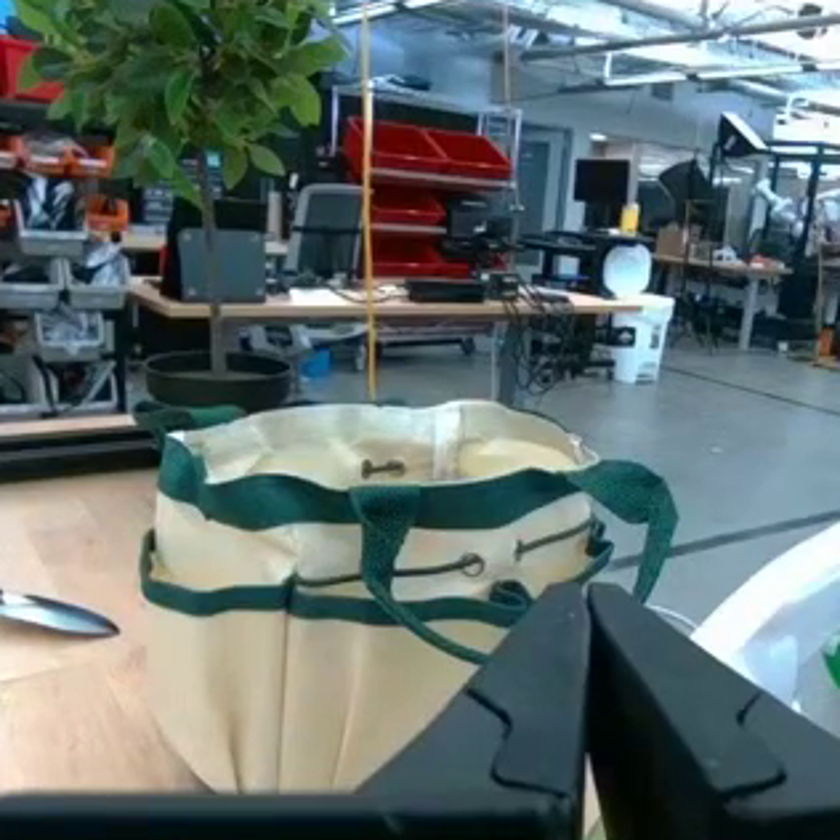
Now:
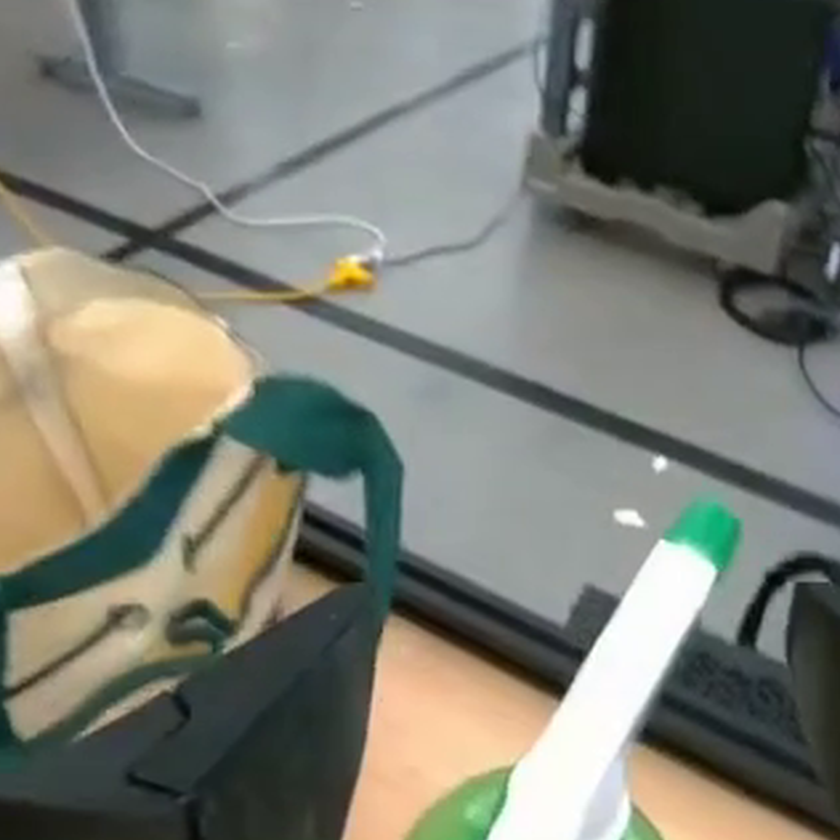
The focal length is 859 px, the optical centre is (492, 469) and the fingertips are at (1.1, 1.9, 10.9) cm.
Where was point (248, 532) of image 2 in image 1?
[558, 567]
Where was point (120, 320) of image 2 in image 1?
[507, 453]
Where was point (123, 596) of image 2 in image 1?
[475, 549]
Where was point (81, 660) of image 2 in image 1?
[437, 578]
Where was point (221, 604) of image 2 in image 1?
[529, 588]
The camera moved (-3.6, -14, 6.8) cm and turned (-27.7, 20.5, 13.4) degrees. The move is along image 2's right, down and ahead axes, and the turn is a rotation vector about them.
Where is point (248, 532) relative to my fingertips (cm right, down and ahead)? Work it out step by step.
Match in image 1: (558, 567)
Lens distortion: small
Corrected for the turn = (558, 567) rotated by (27.7, -20.5, -13.4) degrees = (204, 150)
Shift in y = 150 - 532 = -382 px
Pixels from centre = 150 - 469 = -319 px
Depth = (focal length · move down - pixels from centre · move ahead) / shift = (859 · (-14) - (-319) · 6.8) / (-382) = (-12026 - (-2169.2)) / (-382) = -9856.8 / (-382) = 25.8 cm
Right of the camera = (x - centre x) · depth / focal length = (248 - 492) · 25.8 / 859 = -7.3 cm
Down from the camera = (y - centre y) · depth / focal length = (532 - 469) · 25.8 / 859 = 1.9 cm
Offset = (right, down, depth) - fingertips = (-7.3, 1.9, 25.8) - (1.1, 1.9, 10.9) = (-8.4, 0.0, 14.9) cm
Would closing now pinch that exact spot? no
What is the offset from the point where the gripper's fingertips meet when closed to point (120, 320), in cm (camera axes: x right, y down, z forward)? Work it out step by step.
Match in image 1: (507, 453)
Lens distortion: small
Corrected for the turn = (507, 453) rotated by (27.7, -20.5, -13.4) degrees = (100, 18)
Shift in y = 18 - 320 = -302 px
Pixels from centre = 18 - 469 = -451 px
Depth = (focal length · move down - pixels from centre · move ahead) / shift = (859 · (-14) - (-451) · 6.8) / (-302) = (-12026 - (-3066.8)) / (-302) = -8959.2 / (-302) = 29.7 cm
Right of the camera = (x - centre x) · depth / focal length = (120 - 492) · 29.7 / 859 = -12.9 cm
Down from the camera = (y - centre y) · depth / focal length = (320 - 469) · 29.7 / 859 = -5.2 cm
Offset = (right, down, depth) - fingertips = (-12.9, -5.2, 29.7) - (1.1, 1.9, 10.9) = (-14.0, -7.1, 18.8) cm
Would closing now pinch that exact spot? no
